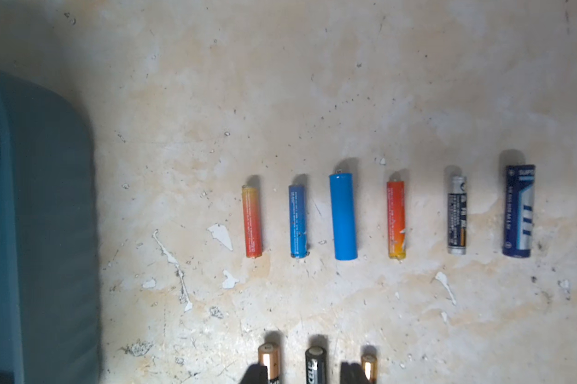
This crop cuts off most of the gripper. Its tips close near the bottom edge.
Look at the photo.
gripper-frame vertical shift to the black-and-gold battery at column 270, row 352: down: 7.7 centimeters
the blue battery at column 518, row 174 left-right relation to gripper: right
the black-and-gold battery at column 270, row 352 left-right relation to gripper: left
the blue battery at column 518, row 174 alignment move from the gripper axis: right: 12.2 centimeters; up: 2.8 centimeters
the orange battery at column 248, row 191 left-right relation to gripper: left
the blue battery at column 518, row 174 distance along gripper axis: 9.5 centimeters
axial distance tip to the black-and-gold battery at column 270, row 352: 7.4 centimeters
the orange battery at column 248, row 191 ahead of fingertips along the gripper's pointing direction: 11.4 centimeters
